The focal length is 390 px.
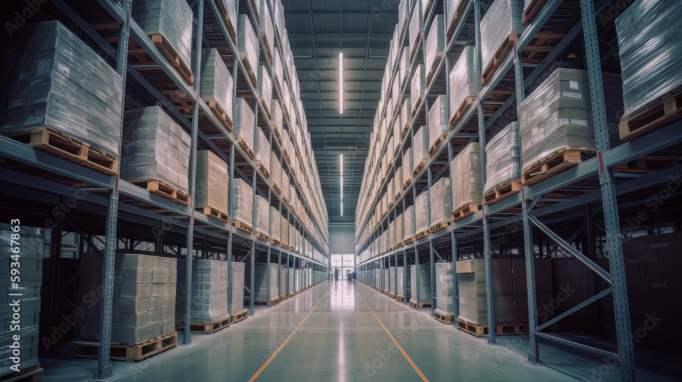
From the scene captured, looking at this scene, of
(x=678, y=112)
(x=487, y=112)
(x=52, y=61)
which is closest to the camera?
(x=678, y=112)

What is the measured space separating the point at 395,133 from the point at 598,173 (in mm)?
10590

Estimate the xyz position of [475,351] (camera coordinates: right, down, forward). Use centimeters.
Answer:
(190, 227, 557)

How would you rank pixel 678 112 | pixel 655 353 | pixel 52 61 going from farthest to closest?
pixel 655 353
pixel 52 61
pixel 678 112

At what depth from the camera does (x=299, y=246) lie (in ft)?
64.2

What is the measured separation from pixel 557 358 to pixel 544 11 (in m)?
4.34

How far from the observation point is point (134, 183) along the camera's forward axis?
5.20 metres

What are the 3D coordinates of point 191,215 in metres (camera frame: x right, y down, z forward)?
(-2.42, 0.39, 6.38)

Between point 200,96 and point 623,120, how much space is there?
6214 mm

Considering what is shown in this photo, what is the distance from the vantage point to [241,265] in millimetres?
9023

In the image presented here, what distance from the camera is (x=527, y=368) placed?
468 cm

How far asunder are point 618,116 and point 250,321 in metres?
7.86

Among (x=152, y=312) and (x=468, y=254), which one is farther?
(x=468, y=254)

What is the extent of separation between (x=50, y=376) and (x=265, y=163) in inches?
297

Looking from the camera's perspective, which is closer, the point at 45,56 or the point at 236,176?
the point at 45,56

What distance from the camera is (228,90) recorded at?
8133 millimetres

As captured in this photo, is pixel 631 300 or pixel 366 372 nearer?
pixel 366 372

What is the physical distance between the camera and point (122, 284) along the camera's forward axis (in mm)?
4957

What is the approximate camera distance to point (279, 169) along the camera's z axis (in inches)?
530

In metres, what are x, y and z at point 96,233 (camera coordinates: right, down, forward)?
(-6.11, 1.07, 9.86)

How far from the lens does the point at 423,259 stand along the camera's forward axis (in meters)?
23.3

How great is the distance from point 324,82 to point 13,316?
1922cm

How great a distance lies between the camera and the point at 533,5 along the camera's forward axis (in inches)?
187
